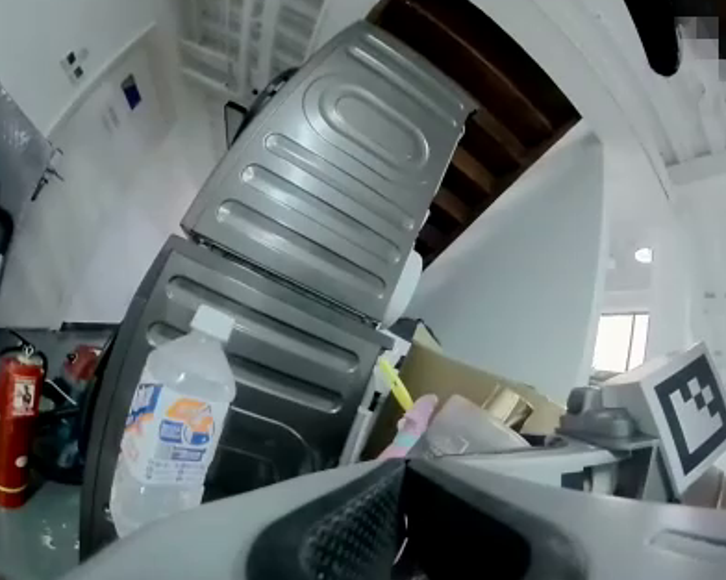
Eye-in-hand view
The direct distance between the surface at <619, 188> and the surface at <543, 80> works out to 33.9 in.
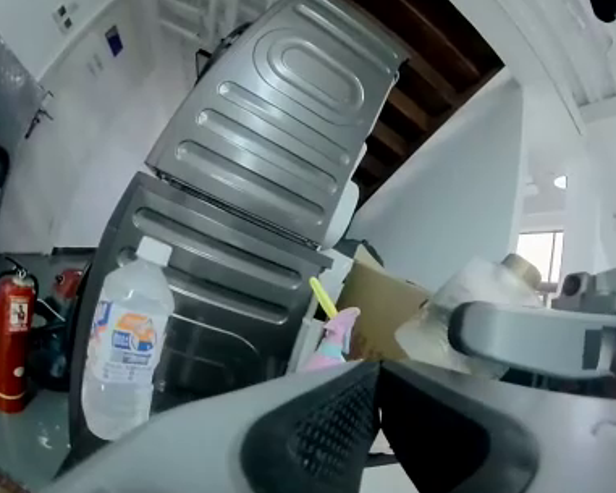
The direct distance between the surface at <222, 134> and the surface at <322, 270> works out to 16.9 in.
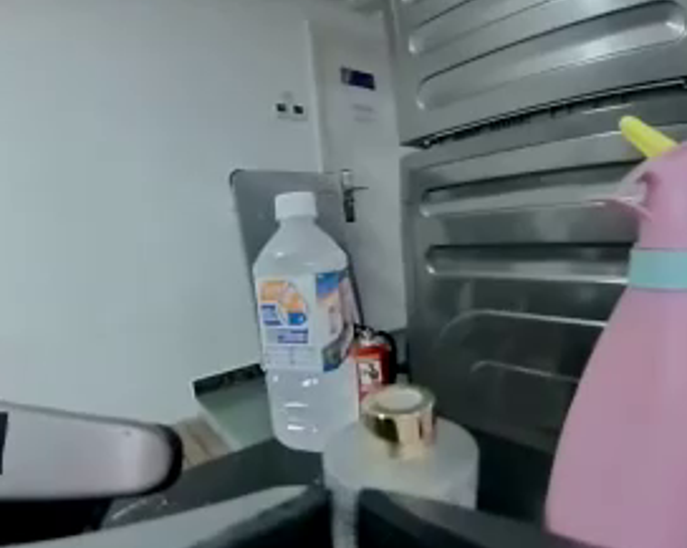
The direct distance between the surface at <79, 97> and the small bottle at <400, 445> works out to 79.1 in.
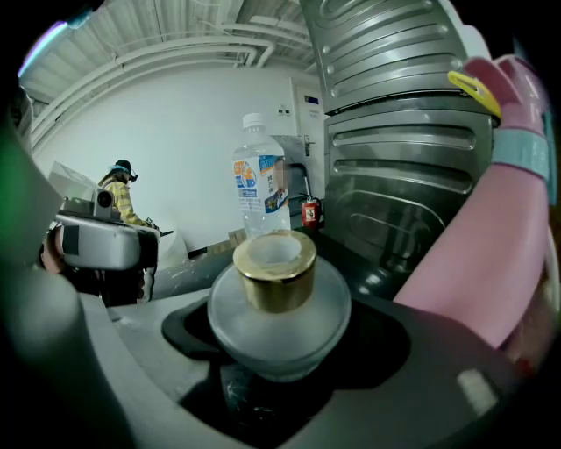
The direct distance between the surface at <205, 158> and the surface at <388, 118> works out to 69.0 in.
